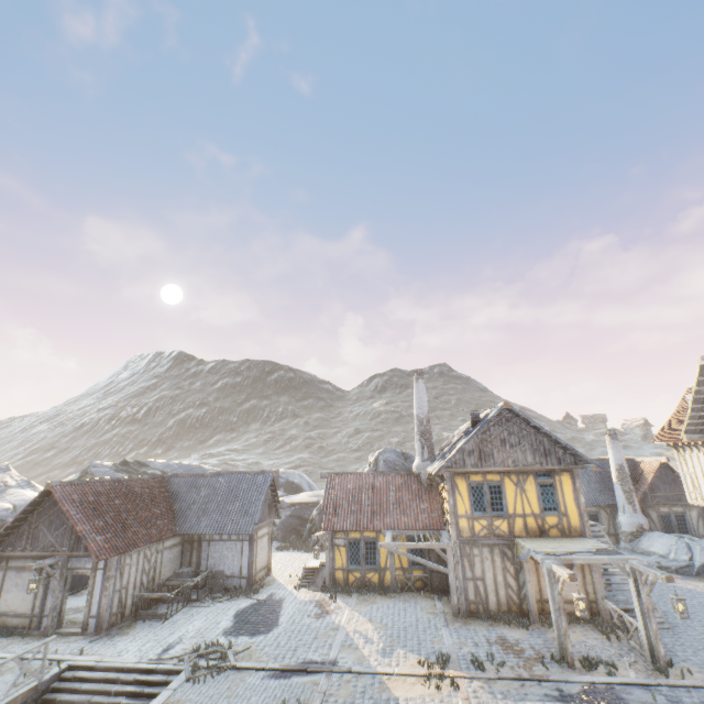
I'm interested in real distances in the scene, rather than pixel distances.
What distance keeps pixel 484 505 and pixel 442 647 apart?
5721mm

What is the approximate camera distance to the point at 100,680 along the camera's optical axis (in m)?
11.9

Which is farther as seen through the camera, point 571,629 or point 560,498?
point 560,498

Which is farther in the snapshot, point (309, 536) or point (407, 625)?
point (309, 536)

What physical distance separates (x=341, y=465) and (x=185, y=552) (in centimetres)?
5284

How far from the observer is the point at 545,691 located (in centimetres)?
1020

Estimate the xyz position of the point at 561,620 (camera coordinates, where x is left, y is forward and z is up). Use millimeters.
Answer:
(-6902, 11594, -8858)

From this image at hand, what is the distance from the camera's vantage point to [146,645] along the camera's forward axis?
13.5 m

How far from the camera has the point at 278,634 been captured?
14.1 m

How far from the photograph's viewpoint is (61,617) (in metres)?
14.9

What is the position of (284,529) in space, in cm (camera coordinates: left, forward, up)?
(592, 3078, -1553)

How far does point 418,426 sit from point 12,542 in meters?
20.8

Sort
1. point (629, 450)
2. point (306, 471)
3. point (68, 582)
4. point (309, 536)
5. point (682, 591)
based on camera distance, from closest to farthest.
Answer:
point (68, 582)
point (682, 591)
point (309, 536)
point (306, 471)
point (629, 450)

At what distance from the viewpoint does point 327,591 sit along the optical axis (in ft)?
60.4

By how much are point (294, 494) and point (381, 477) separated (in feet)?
77.3

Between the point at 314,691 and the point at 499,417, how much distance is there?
1254 cm

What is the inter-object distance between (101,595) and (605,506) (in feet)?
99.7

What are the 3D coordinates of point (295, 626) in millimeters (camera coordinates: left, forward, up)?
(2368, 14711, -11470)

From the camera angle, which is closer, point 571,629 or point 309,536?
point 571,629

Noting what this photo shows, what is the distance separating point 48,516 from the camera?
15.9 m

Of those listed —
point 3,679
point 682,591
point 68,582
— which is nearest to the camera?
point 3,679

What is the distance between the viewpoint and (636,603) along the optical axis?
1195 cm

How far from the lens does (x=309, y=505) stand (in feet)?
107
